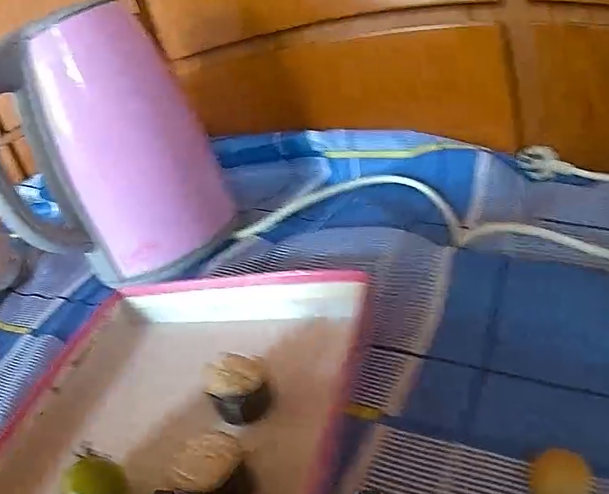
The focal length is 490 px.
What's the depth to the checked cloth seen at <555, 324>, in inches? 10.0 inches
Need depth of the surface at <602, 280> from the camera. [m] 0.273 meters
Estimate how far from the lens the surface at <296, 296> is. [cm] 30.0 centimeters
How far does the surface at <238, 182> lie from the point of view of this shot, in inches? 21.4 inches
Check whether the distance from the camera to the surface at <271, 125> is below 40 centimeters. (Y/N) N
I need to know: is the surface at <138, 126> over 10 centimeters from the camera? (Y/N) Y
